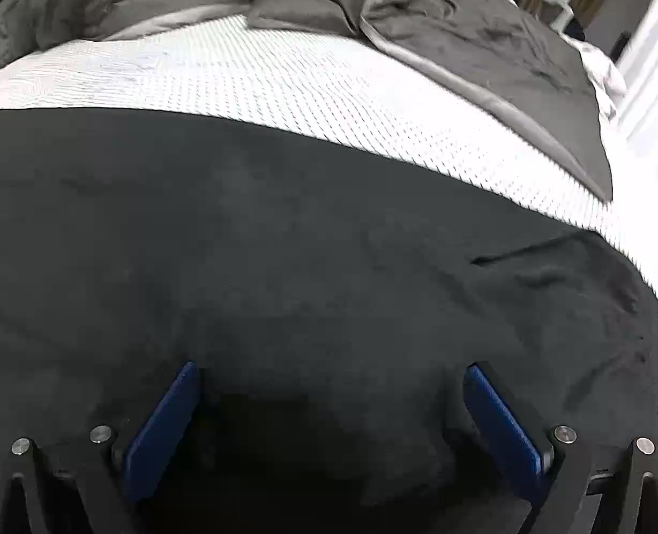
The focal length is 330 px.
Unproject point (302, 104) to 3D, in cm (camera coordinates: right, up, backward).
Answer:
(-2.3, 14.4, -26.6)

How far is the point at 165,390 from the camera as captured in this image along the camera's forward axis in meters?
0.081

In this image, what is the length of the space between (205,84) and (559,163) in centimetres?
41.0

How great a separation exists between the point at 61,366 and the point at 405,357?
0.148 metres

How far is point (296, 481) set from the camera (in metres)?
0.094

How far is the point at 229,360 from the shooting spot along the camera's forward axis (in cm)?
12.0

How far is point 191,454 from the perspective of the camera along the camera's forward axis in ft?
0.304

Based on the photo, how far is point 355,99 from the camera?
0.965 feet

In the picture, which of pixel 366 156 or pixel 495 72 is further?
pixel 495 72

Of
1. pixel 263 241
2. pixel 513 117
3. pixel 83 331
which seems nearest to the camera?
pixel 83 331

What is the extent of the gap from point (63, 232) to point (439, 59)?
48.5 centimetres

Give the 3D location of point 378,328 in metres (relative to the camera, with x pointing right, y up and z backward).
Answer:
(0.021, -0.027, -0.140)

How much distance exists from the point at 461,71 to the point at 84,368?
1.652 feet

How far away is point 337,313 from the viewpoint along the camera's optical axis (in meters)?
0.142

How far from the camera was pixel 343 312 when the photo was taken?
14.3 centimetres

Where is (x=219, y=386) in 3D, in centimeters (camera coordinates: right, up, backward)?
(-4.0, -4.4, -11.1)

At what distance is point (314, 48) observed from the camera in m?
0.395

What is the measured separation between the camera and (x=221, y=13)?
0.427m

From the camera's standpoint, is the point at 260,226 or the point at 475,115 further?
the point at 475,115

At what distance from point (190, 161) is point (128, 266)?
0.083 metres

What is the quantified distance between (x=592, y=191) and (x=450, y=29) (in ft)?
1.202

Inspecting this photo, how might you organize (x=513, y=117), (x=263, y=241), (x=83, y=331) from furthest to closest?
1. (x=513, y=117)
2. (x=263, y=241)
3. (x=83, y=331)
